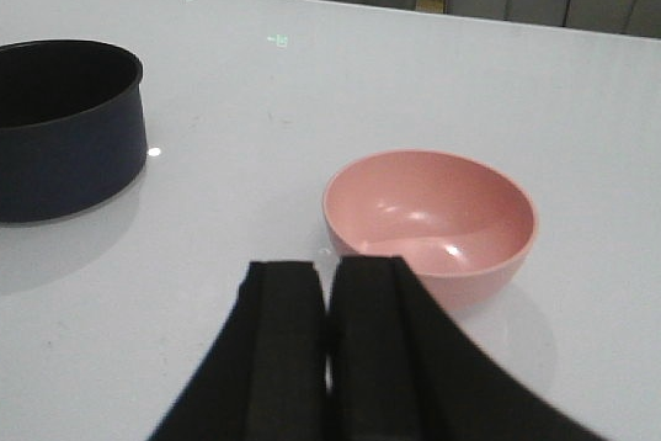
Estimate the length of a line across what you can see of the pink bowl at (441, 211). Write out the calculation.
Physical size ≈ 13.4 cm
Edge pixels: (340, 171), (519, 266)
Size in the image = √((519 − 340)² + (266 − 171)²) = 203 px
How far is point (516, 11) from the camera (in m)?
1.264
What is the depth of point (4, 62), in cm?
53.7
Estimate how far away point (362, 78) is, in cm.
69.9
